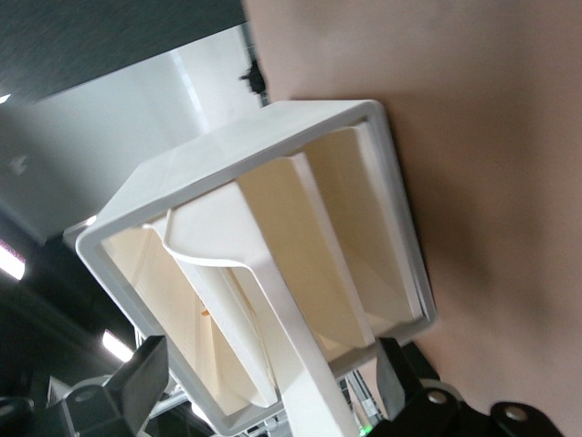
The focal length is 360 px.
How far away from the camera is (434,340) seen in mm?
471

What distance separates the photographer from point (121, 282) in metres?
0.314

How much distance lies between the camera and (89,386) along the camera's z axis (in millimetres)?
107

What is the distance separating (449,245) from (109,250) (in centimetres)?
30.6

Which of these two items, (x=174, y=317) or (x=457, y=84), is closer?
(x=457, y=84)

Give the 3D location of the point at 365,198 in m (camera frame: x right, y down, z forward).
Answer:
(0.087, -0.023, 0.416)

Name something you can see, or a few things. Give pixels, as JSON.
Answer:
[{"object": "drawer", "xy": [301, 229]}]

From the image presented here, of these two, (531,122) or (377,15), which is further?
(377,15)

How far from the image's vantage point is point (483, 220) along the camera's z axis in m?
0.264

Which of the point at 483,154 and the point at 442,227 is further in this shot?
the point at 442,227

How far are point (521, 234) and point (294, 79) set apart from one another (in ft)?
1.392

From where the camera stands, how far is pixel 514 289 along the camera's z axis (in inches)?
10.33

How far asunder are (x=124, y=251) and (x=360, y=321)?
0.268 m

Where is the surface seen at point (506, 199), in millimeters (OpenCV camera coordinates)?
(143, -12, 232)

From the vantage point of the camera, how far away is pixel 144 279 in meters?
0.355

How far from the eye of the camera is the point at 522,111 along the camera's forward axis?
0.193 metres

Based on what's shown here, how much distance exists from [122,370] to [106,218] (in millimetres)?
218

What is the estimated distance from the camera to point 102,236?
29.3 centimetres
